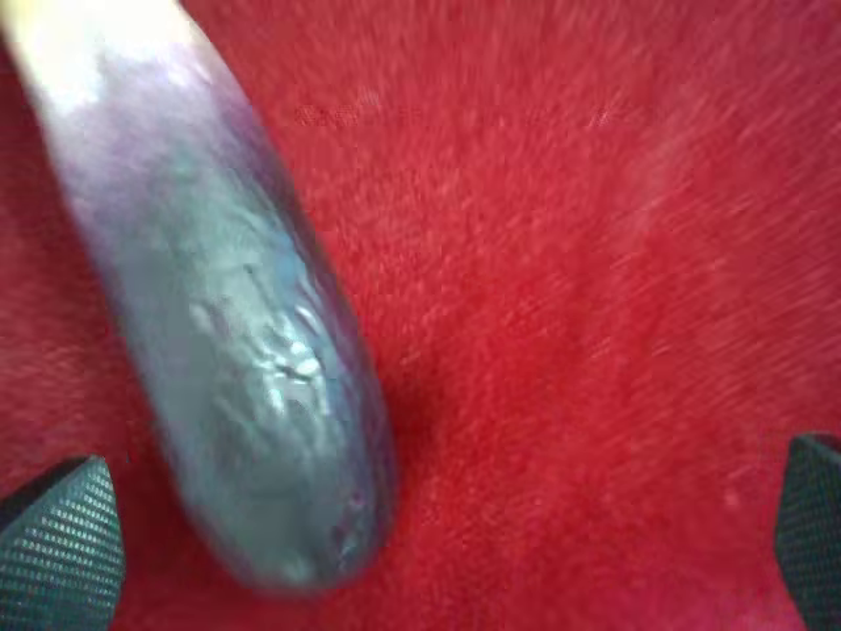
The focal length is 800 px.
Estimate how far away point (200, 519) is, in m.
0.147
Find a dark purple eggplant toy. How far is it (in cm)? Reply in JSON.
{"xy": [251, 396], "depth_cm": 13.6}
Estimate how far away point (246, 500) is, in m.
0.144
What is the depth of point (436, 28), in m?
0.175
